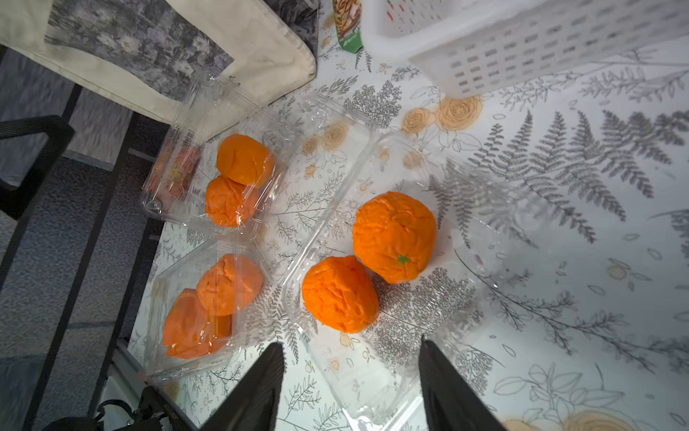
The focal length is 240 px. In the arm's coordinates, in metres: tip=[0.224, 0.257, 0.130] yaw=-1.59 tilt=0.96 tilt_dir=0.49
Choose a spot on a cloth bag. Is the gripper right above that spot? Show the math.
Cloth bag: pixel (271, 66)
Spot straight below the gripper: (436, 332)
Error right in the image ≈ -0.200 m
Error up in the image ≈ 0.344 m
Image right, in the arm's axes = (cos(yaw), sin(yaw)) = (cos(-1.59), sin(-1.59)) = (-0.019, -1.000)
Image up, in the arm's axes = (-sin(yaw), cos(yaw)) = (1.000, -0.019)
Move = error right · image right + error up · image up = -0.200 · (-0.019, -1.000) + 0.344 · (1.000, -0.019) = (0.348, 0.193) m
Target = tip + move = (0.224, 0.257) + (0.348, 0.193) = (0.572, 0.450) m
Distance to move = √(0.348² + 0.193²) = 0.398 m
Lined up (within 0.02 m)? 0.398 ≥ 0.02, so no
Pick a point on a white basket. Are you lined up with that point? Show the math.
White basket: pixel (482, 45)
Spot straight below the gripper: (436, 332)
Error right in the image ≈ 0.067 m
Error up in the image ≈ 0.171 m
Image right, in the arm's axes = (cos(yaw), sin(yaw)) = (cos(-1.59), sin(-1.59)) = (-0.019, -1.000)
Image up, in the arm's axes = (-sin(yaw), cos(yaw)) = (1.000, -0.019)
Move = error right · image right + error up · image up = 0.067 · (-0.019, -1.000) + 0.171 · (1.000, -0.019) = (0.170, -0.070) m
Target = tip + move = (0.224, 0.257) + (0.170, -0.070) = (0.394, 0.187) m
Distance to move = √(0.170² + (-0.070)²) = 0.184 m
Lined up (within 0.02 m)? 0.184 ≥ 0.02, so no
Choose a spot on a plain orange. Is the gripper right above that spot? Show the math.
Plain orange: pixel (338, 292)
Spot straight below the gripper: (436, 332)
Error right in the image ≈ -0.047 m
Error up in the image ≈ 0.025 m
Image right, in the arm's axes = (cos(yaw), sin(yaw)) = (cos(-1.59), sin(-1.59)) = (-0.019, -1.000)
Image up, in the arm's axes = (-sin(yaw), cos(yaw)) = (1.000, -0.019)
Move = error right · image right + error up · image up = -0.047 · (-0.019, -1.000) + 0.025 · (1.000, -0.019) = (0.026, 0.047) m
Target = tip + move = (0.224, 0.257) + (0.026, 0.047) = (0.250, 0.304) m
Distance to move = √(0.026² + 0.047²) = 0.054 m
Lined up (within 0.02 m)? 0.054 ≥ 0.02, so no
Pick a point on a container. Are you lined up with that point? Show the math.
Container: pixel (367, 362)
Spot straight below the gripper: (436, 332)
Error right in the image ≈ -0.062 m
Error up in the image ≈ -0.027 m
Image right, in the arm's axes = (cos(yaw), sin(yaw)) = (cos(-1.59), sin(-1.59)) = (-0.019, -1.000)
Image up, in the arm's axes = (-sin(yaw), cos(yaw)) = (1.000, -0.019)
Move = error right · image right + error up · image up = -0.062 · (-0.019, -1.000) + (-0.027) · (1.000, -0.019) = (-0.026, 0.063) m
Target = tip + move = (0.224, 0.257) + (-0.026, 0.063) = (0.198, 0.320) m
Distance to move = √((-0.026)² + 0.063²) = 0.068 m
Lined up (within 0.02 m)? 0.068 ≥ 0.02, so no
